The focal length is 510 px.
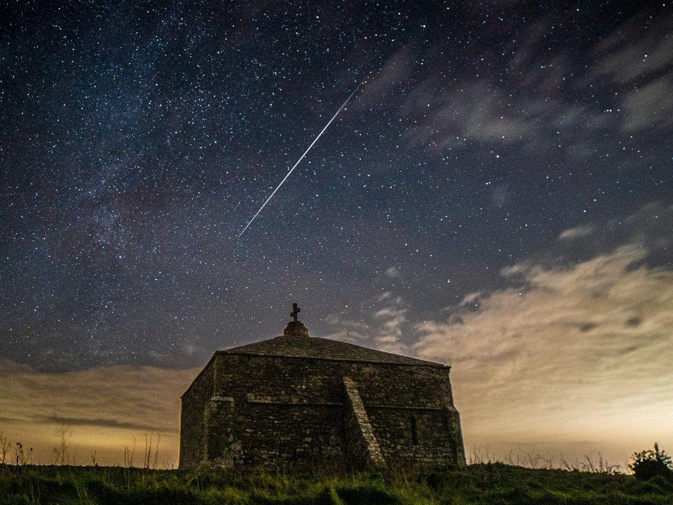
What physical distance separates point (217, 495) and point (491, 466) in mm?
15755

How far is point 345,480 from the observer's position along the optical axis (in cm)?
1228

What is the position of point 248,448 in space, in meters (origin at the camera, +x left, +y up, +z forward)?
(3.45, -7.72, 19.48)

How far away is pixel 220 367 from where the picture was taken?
20542 millimetres

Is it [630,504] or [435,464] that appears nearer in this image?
[630,504]

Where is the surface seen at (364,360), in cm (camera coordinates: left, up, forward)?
(-109, -500, 2327)

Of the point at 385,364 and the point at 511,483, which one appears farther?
the point at 385,364

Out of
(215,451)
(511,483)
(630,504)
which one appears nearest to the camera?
(630,504)

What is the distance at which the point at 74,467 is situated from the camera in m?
10.9

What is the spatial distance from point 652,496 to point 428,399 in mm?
11406

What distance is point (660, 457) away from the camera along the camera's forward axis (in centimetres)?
1845

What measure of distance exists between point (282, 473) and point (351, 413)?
3843 millimetres

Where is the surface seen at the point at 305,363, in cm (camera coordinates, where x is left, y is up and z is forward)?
(143, -498, 2228)

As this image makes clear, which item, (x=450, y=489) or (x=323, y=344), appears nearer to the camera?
(x=450, y=489)

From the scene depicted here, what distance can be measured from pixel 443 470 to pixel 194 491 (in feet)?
41.7

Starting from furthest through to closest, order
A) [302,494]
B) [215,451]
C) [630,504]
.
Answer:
1. [215,451]
2. [630,504]
3. [302,494]

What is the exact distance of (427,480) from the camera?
14.1 meters

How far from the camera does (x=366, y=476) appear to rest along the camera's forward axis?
14.5 m

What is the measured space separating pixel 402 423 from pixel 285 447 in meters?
5.42

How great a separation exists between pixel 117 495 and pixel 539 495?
961 centimetres

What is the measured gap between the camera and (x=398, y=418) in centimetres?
2267

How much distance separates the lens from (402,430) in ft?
73.6
